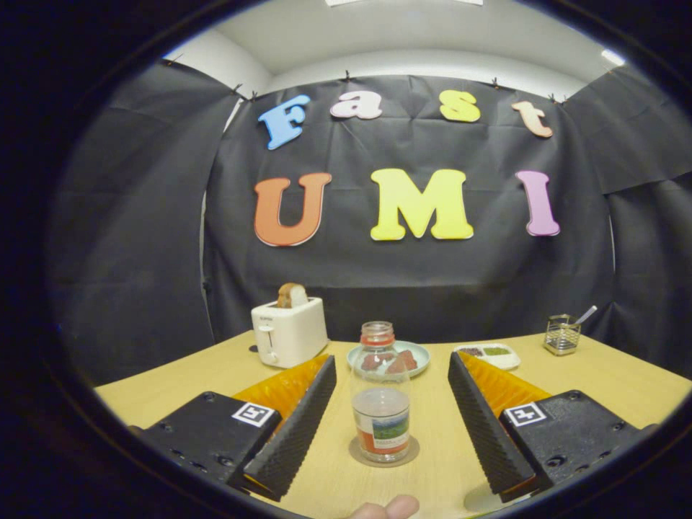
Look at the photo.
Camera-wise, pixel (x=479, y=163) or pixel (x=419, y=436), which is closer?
pixel (x=419, y=436)
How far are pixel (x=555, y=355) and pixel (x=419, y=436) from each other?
0.418m
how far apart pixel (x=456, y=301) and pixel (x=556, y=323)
0.324m
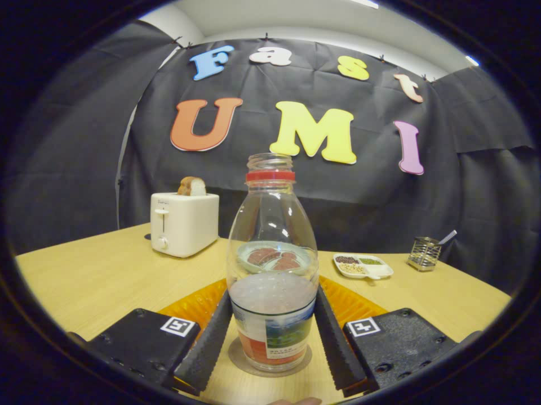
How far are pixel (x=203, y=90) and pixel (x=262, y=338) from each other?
0.976m
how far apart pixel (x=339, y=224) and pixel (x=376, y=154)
0.366m
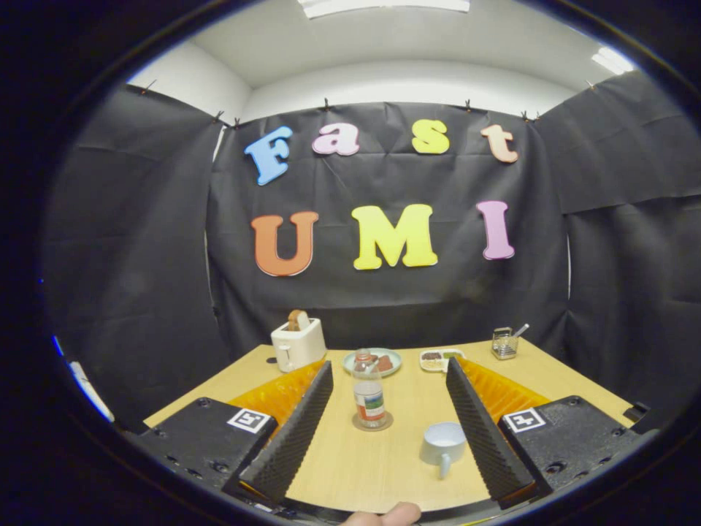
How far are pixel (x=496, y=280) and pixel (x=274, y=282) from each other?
0.961m
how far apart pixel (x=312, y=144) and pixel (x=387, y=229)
0.615m
